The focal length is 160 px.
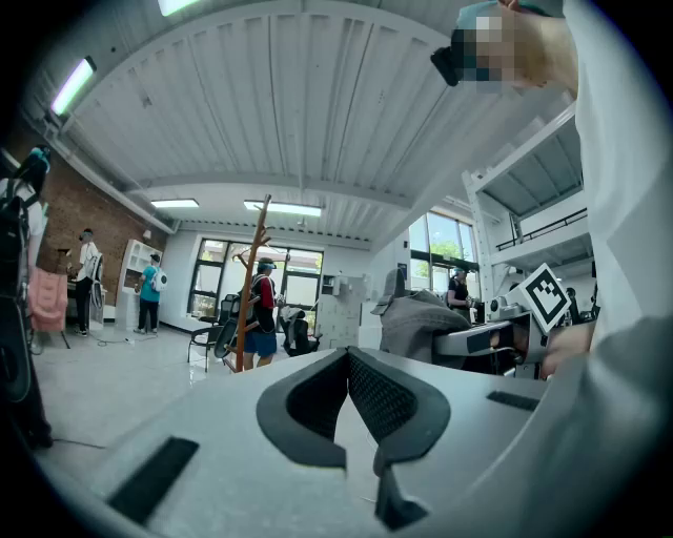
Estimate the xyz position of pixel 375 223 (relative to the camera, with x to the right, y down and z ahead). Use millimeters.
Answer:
(755, -988, 3319)

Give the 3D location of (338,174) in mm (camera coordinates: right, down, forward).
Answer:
(-41, -1324, 2043)

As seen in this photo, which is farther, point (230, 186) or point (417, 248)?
point (417, 248)

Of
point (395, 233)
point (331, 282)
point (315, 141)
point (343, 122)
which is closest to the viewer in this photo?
point (343, 122)

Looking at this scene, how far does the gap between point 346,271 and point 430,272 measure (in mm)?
2883

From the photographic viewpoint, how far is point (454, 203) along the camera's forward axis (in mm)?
5118

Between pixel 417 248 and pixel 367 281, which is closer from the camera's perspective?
pixel 367 281

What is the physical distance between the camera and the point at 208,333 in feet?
5.93

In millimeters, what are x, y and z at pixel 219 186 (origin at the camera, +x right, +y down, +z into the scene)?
(-1858, -1262, 1918)

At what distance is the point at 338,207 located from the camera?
9.338ft

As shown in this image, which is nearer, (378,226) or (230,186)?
(230,186)

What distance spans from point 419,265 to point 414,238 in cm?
92.5

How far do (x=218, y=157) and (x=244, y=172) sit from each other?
0.45 m

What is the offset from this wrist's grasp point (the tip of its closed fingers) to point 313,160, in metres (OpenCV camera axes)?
(-0.358, -1.461, 1.696)

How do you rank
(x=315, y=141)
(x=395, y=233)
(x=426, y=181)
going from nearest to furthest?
1. (x=315, y=141)
2. (x=426, y=181)
3. (x=395, y=233)

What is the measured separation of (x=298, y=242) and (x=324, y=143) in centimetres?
269.3

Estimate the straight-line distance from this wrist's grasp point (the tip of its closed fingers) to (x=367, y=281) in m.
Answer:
3.66

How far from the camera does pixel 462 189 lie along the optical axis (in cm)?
417.2

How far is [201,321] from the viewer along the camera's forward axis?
304.2 cm

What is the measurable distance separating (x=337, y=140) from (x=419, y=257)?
425.7 centimetres

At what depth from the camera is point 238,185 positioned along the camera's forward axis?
194.9 cm

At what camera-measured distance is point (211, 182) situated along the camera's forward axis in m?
1.84

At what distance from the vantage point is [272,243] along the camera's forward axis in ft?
13.06

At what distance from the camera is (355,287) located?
3.55 metres

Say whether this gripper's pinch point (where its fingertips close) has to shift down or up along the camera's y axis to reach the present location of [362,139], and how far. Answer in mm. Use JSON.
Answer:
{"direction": "up", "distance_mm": 1499}

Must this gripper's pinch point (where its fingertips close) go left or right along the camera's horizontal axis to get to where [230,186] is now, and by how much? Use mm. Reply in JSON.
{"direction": "left", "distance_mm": 1659}

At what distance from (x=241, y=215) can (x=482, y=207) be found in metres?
4.10
